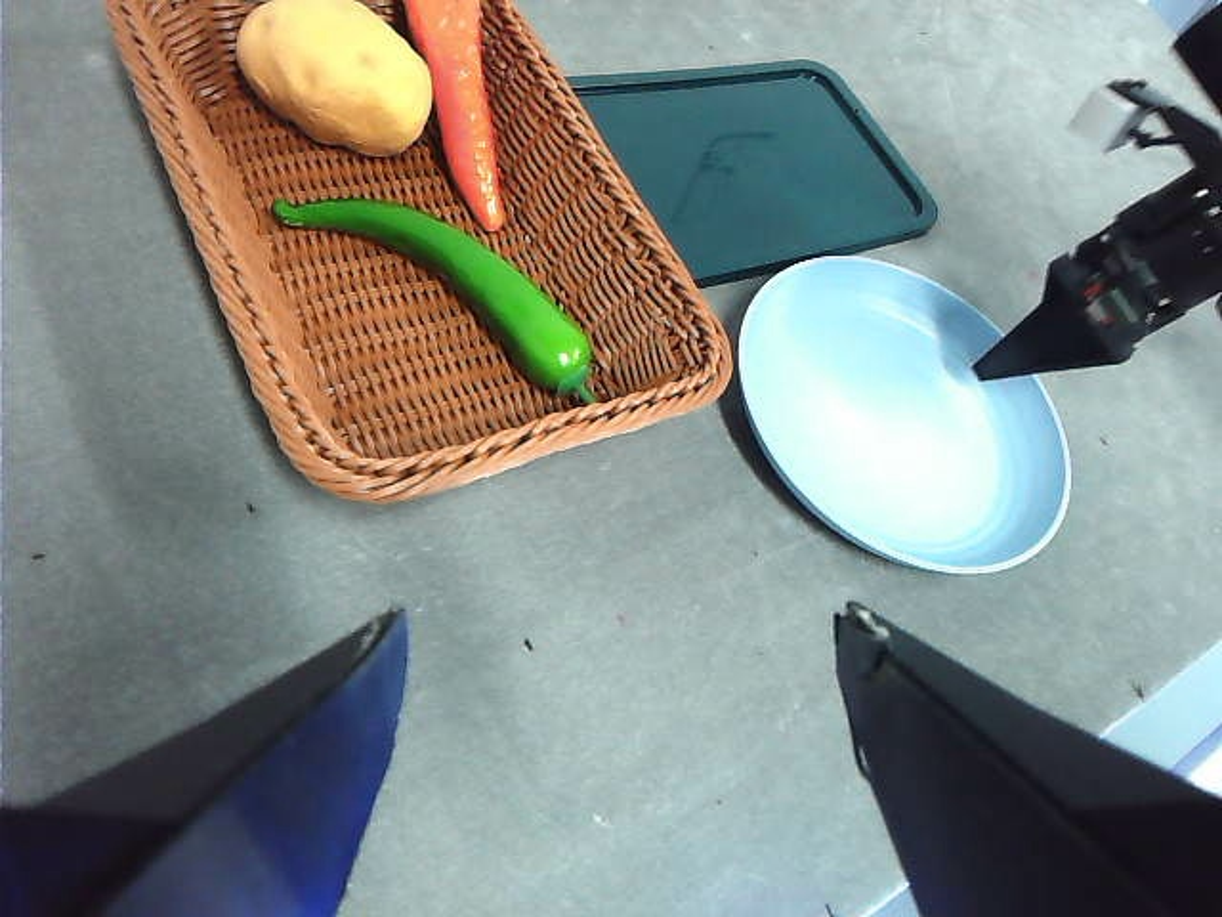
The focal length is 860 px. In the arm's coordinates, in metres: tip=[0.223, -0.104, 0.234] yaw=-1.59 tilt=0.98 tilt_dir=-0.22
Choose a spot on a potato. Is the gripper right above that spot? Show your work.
Potato: at (337, 75)
Spot straight below the gripper: (447, 895)
Offset right in the picture: about -0.094 m
Offset up in the picture: about 0.315 m
Picture right, in the arm's axes = (cos(yaw), sin(yaw)) = (cos(-1.59), sin(-1.59)) = (-0.019, -1.000)
Picture up, in the arm's axes = (-sin(yaw), cos(yaw)) = (1.000, -0.019)
Move = offset right * picture right + offset up * picture up = -0.094 * (-0.019, -1.000) + 0.315 * (1.000, -0.019) = (0.317, 0.088) m
Goal = tip + move = (0.223, -0.104) + (0.317, 0.088) = (0.540, -0.016) m
Distance to move = sqrt(0.317^2 + 0.088^2) = 0.329 m
Lined up (within 0.02 m)? 0.329 >= 0.02, so no
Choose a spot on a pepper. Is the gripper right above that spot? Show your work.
Pepper: at (506, 300)
Spot straight below the gripper: (447, 895)
Offset right in the picture: about -0.006 m, after correcting for the viewing angle (in raw pixels, the point is right of the landing spot)
Offset up in the picture: about 0.228 m
Picture right, in the arm's axes = (cos(yaw), sin(yaw)) = (cos(-1.59), sin(-1.59)) = (-0.019, -1.000)
Picture up, in the arm's axes = (-sin(yaw), cos(yaw)) = (1.000, -0.019)
Move = offset right * picture right + offset up * picture up = -0.006 * (-0.019, -1.000) + 0.228 * (1.000, -0.019) = (0.228, 0.002) m
Goal = tip + move = (0.223, -0.104) + (0.228, 0.002) = (0.451, -0.102) m
Distance to move = sqrt(0.228^2 + 0.002^2) = 0.228 m
Lined up (within 0.02 m)? 0.228 >= 0.02, so no
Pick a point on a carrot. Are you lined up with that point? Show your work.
Carrot: at (461, 98)
Spot straight below the gripper: (447, 895)
Offset right in the picture: about -0.040 m
Offset up in the picture: about 0.339 m
Picture right, in the arm's axes = (cos(yaw), sin(yaw)) = (cos(-1.59), sin(-1.59)) = (-0.019, -1.000)
Picture up, in the arm's axes = (-sin(yaw), cos(yaw)) = (1.000, -0.019)
Move = offset right * picture right + offset up * picture up = -0.040 * (-0.019, -1.000) + 0.339 * (1.000, -0.019) = (0.340, 0.034) m
Goal = tip + move = (0.223, -0.104) + (0.340, 0.034) = (0.563, -0.070) m
Distance to move = sqrt(0.340^2 + 0.034^2) = 0.342 m
Lined up (within 0.02 m)? 0.342 >= 0.02, so no
